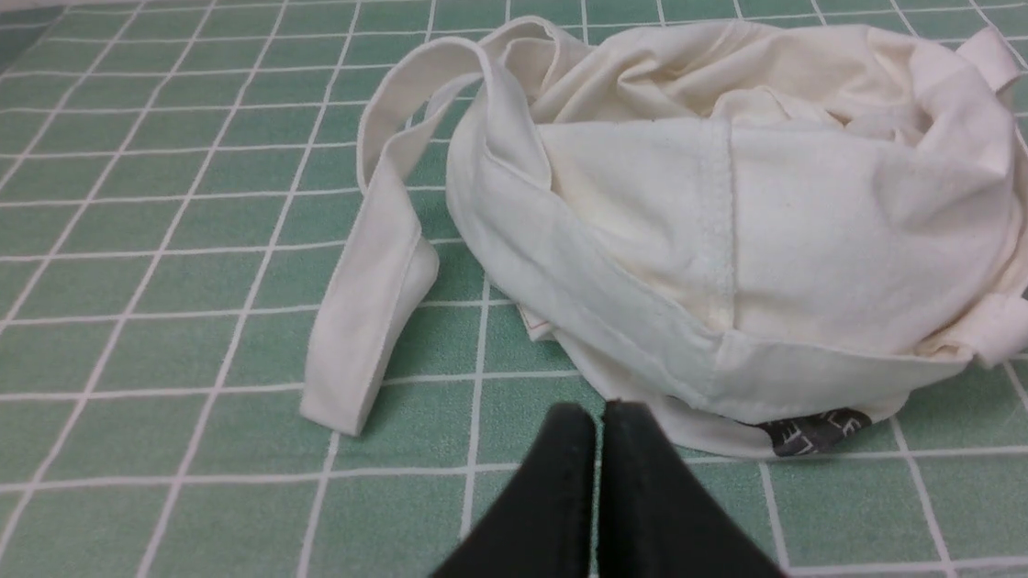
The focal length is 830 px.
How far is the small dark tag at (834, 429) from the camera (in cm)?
26.9
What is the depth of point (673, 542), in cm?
7.9
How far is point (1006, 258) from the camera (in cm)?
26.3
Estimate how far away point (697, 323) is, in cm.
23.4
